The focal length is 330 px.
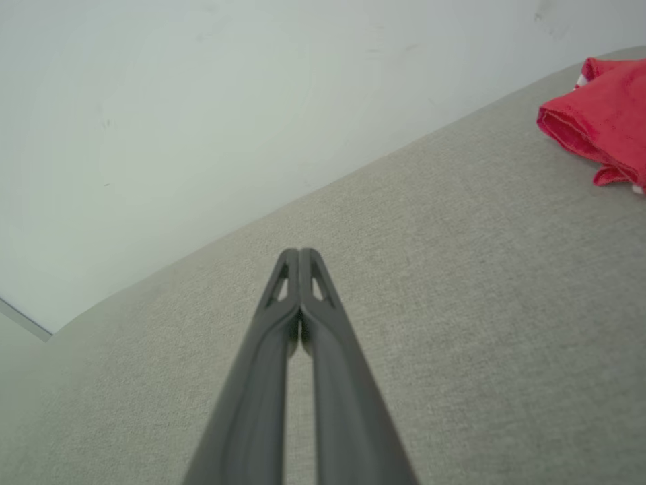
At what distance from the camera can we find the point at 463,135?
376 mm

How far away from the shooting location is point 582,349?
0.169 m

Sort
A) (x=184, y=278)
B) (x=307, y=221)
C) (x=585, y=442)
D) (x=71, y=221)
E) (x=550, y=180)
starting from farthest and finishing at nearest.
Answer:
(x=71, y=221)
(x=184, y=278)
(x=307, y=221)
(x=550, y=180)
(x=585, y=442)

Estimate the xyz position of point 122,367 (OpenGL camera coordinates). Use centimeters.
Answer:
(-23.1, -14.4, -36.0)

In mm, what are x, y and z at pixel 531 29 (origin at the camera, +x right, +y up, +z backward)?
(330, 336, -529)

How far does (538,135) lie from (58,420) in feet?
1.920

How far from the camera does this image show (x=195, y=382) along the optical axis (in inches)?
10.96

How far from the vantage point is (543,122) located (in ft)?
0.906

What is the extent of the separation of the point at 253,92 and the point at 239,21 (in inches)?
4.35

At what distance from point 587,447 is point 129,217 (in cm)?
83.1

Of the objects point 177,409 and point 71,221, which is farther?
point 71,221

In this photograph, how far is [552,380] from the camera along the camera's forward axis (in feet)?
0.543

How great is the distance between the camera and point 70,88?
1.871ft

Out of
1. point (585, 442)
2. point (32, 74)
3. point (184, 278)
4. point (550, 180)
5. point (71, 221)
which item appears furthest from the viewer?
point (71, 221)

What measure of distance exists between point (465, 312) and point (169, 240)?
0.722 metres

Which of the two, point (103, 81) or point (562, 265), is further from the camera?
point (103, 81)

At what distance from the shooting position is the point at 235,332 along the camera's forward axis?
0.302 meters

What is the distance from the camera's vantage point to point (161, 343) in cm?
35.3

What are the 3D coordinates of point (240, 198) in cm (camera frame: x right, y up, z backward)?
(-18.0, 9.7, -70.0)

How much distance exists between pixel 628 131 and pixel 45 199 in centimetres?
97.8

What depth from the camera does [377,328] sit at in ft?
0.753

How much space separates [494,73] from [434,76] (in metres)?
0.100
